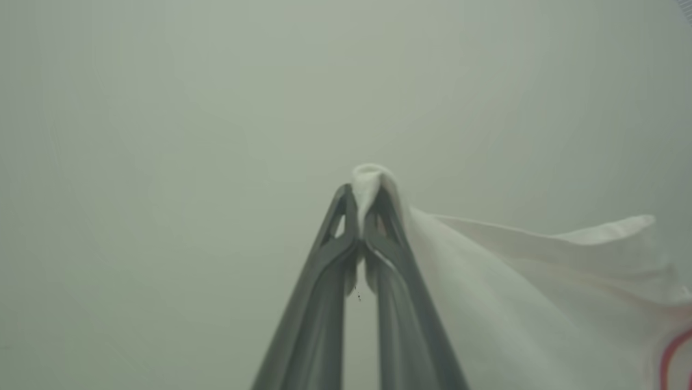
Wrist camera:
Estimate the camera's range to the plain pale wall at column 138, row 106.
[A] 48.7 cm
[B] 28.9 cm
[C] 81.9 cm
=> A
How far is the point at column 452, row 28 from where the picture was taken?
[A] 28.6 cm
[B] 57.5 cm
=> B
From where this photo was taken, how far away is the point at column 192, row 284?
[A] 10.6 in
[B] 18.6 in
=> B
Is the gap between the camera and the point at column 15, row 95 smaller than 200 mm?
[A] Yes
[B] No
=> B
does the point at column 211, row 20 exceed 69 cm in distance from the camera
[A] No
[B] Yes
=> A
